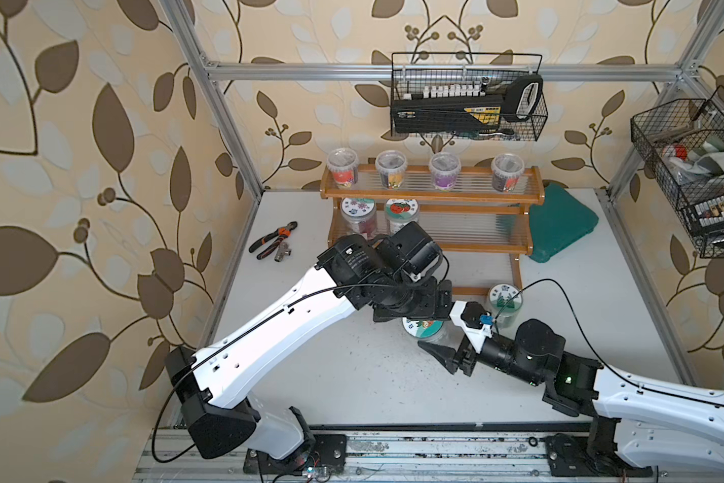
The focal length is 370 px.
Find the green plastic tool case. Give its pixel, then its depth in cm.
(557, 221), 76.4 cm
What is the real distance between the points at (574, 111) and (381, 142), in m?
0.555
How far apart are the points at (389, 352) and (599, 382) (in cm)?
48.9
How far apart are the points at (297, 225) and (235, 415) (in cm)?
75.1
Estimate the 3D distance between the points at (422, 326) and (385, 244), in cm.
22.1
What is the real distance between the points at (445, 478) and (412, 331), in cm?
32.2
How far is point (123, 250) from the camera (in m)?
0.709
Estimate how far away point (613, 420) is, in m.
0.659
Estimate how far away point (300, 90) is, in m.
0.991
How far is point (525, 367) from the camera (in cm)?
56.6
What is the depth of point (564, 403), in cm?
55.7
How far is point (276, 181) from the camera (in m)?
1.233
